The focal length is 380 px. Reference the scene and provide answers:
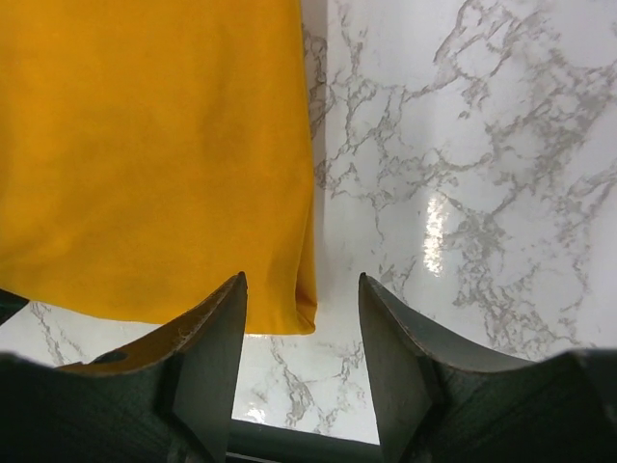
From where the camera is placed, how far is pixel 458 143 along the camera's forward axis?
0.539ft

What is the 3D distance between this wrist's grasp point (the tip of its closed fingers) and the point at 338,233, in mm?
42

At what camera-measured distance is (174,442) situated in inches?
2.73

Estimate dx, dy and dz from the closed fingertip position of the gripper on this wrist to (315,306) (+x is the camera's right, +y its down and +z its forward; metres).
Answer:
(0.006, 0.016, 0.038)

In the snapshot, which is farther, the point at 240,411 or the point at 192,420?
the point at 240,411

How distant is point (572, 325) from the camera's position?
0.17 meters

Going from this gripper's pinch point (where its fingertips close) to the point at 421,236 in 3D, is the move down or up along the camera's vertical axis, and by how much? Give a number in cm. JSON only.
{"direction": "up", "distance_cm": 1.9}

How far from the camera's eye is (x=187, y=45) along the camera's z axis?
6.50 inches

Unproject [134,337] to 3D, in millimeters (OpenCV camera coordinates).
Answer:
(-98, 60, 214)

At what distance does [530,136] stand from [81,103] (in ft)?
0.68

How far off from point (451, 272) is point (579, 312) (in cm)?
5.8

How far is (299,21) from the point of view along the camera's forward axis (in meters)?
0.16

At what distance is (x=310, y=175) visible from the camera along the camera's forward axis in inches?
6.81

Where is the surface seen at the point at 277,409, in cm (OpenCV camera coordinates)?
(-1.6, 9.6, 20.4)

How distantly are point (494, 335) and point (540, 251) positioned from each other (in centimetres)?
4.4

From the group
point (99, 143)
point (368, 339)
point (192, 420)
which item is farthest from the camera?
point (99, 143)

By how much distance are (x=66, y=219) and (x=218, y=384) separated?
0.473ft

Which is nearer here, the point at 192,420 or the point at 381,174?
the point at 192,420

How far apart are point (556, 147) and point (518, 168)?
0.055ft

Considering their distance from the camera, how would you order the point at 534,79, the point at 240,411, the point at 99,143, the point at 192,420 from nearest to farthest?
the point at 192,420, the point at 534,79, the point at 99,143, the point at 240,411

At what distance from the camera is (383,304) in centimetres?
11.0

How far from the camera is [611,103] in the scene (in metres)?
0.15

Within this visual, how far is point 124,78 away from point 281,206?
95 mm

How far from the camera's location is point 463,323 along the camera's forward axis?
0.581 feet

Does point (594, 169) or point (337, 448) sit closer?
point (594, 169)

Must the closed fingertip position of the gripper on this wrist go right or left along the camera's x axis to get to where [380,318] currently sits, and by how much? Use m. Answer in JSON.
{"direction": "right", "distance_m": 0.023}

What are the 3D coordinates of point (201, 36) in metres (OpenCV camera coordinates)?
(-0.046, -0.086, 0.163)
